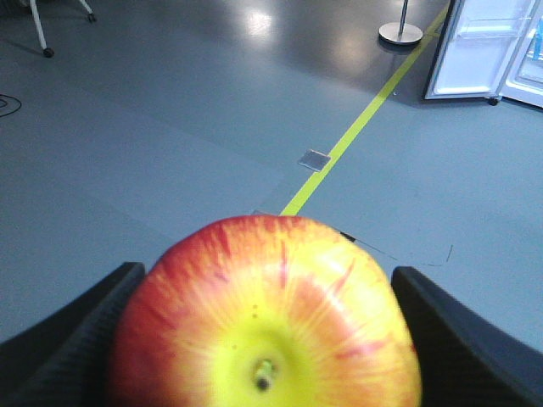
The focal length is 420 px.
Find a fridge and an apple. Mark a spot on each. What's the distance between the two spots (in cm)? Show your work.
Fridge: at (489, 54), depth: about 198.2 cm
Apple: at (265, 311), depth: about 8.9 cm
Offset in the image plane: about 122.6 cm
Depth offset = 198.2 - 8.9 = 189.3 cm
Straight-line distance = sqrt(offset in the image plane^2 + depth offset^2) = sqrt(122.6^2 + 189.3^2) = 225.5 cm
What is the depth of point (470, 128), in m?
2.05
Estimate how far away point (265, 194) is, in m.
1.76
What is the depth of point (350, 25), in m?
2.87
